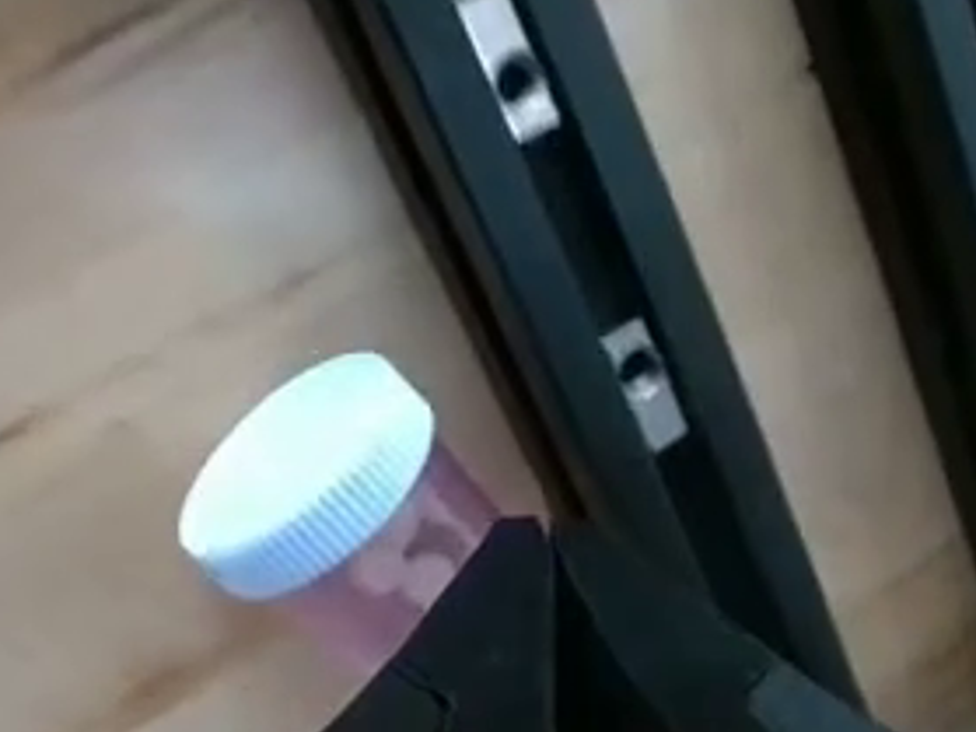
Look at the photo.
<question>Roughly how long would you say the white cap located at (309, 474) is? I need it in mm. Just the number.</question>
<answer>28</answer>
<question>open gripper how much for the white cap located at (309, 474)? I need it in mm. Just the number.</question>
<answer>18</answer>
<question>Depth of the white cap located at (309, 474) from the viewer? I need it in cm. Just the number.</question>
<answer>11.5</answer>
